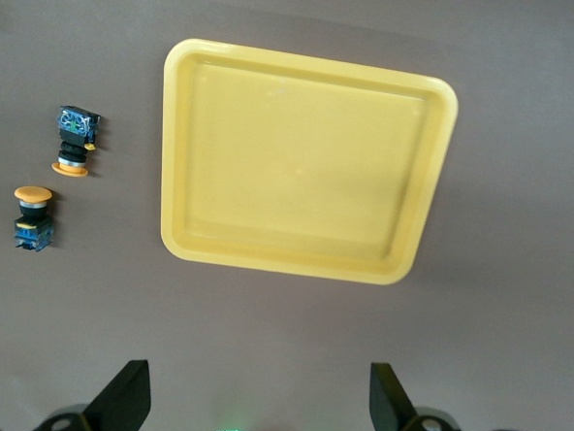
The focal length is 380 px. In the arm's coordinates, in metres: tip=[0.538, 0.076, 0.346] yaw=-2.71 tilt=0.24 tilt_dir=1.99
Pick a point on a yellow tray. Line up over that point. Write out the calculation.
Yellow tray: pixel (307, 161)
Going straight down, the gripper lands at: (278, 186)
Offset right in the picture ≈ 0.038 m
Offset up in the picture ≈ 0.032 m
Picture right, in the arm's axes = (cos(yaw), sin(yaw)) = (cos(-2.71), sin(-2.71)) = (-0.908, -0.418)
Picture up, in the arm's axes = (-sin(yaw), cos(yaw)) = (0.418, -0.908)
Move = offset right * picture right + offset up * picture up = 0.038 * (-0.908, -0.418) + 0.032 * (0.418, -0.908) = (-0.021, -0.045) m
Target = tip + move = (0.538, 0.076) + (-0.021, -0.045) = (0.517, 0.031) m
Length of the move = sqrt((-0.021)^2 + (-0.045)^2) = 0.050 m
Lined up before moving (within 0.02 m)? 0.050 >= 0.02, so no
